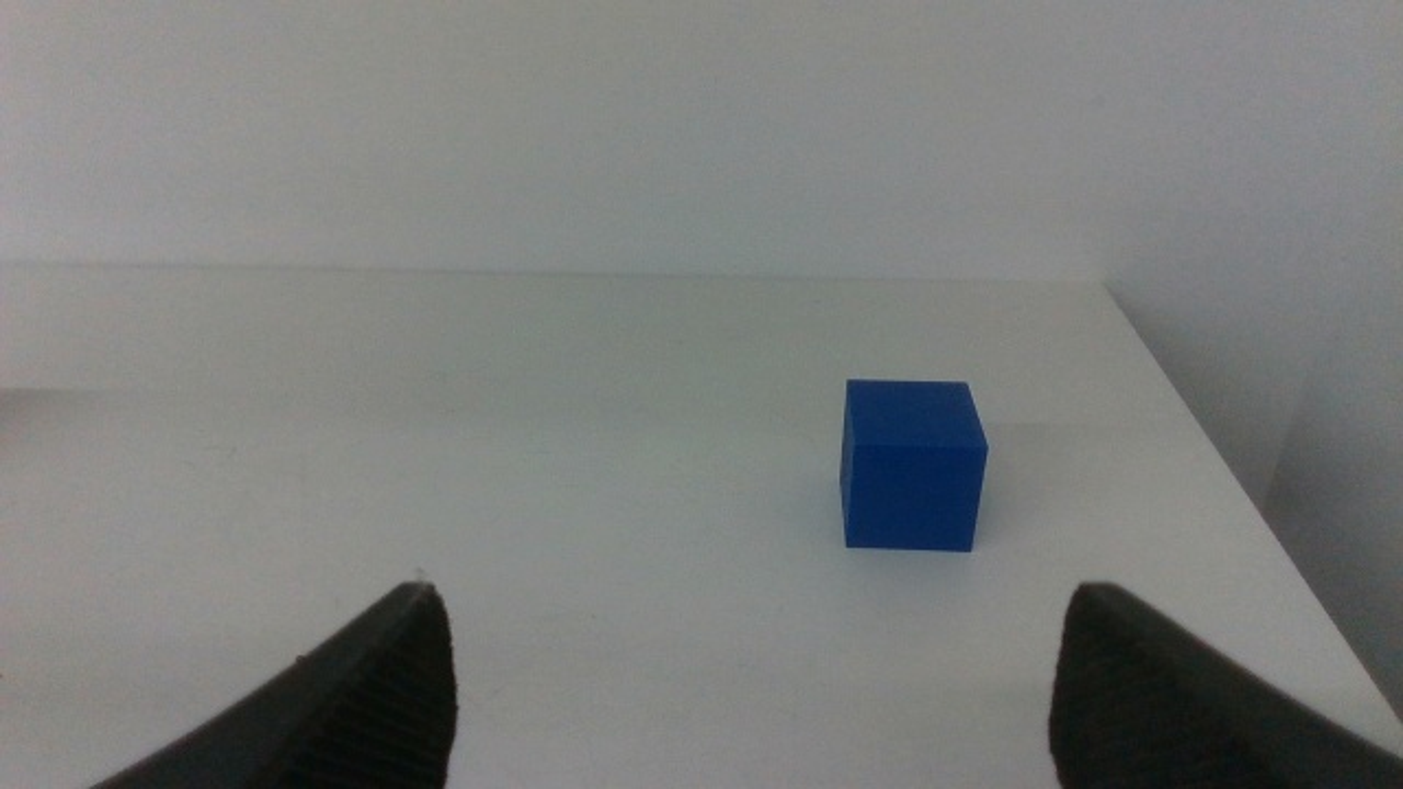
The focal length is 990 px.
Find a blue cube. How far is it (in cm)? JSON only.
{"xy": [913, 435], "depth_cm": 36.8}
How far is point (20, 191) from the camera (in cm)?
64.7
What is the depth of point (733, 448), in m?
0.464
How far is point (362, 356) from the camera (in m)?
0.537
